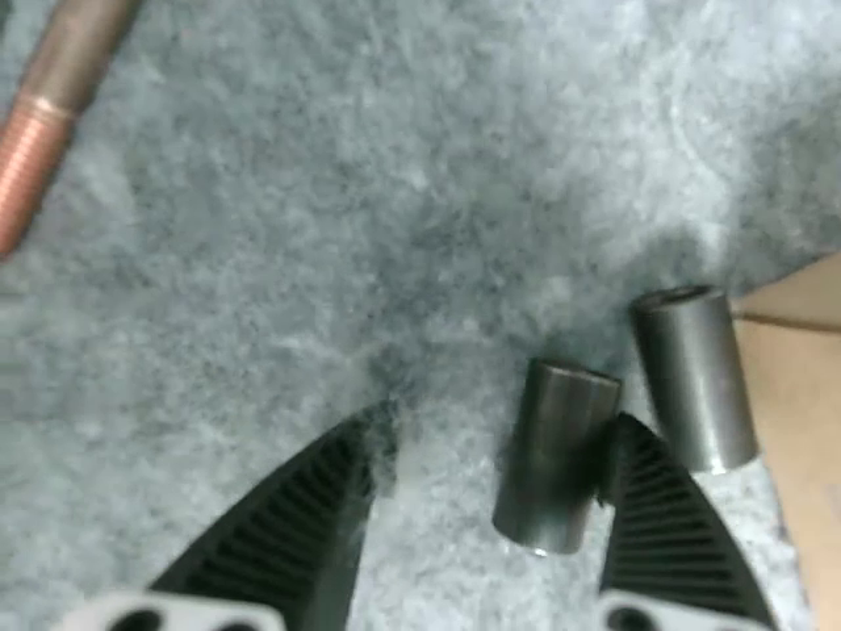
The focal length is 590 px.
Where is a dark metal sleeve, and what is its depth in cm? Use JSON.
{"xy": [557, 454], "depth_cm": 11.5}
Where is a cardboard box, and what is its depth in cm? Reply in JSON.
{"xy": [794, 393], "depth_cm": 11.7}
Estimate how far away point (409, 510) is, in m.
0.12
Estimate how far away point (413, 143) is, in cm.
11.2
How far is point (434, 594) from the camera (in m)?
0.13
